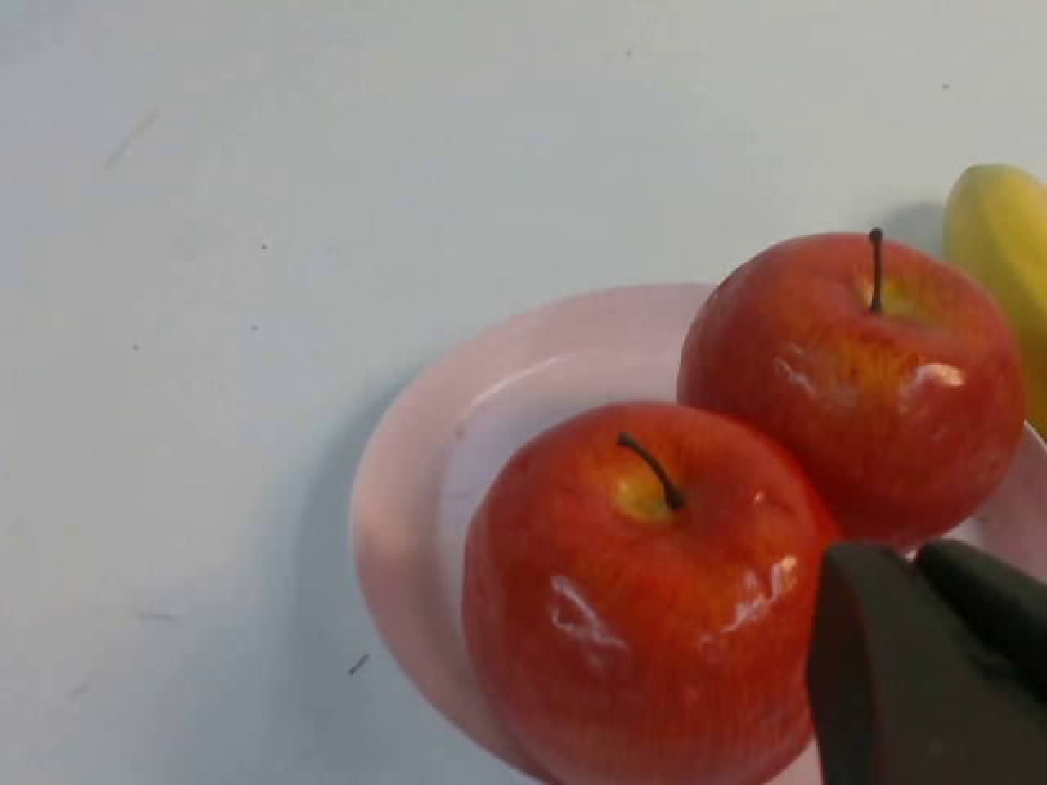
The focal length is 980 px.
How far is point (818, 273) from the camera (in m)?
0.23
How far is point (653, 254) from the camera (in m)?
0.37
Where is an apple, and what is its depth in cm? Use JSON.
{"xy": [856, 347], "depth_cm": 21.1}
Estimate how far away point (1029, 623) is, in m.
0.09
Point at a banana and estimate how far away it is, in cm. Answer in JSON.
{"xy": [998, 203], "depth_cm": 32.6}
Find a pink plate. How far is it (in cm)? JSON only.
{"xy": [573, 355], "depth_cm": 32.1}
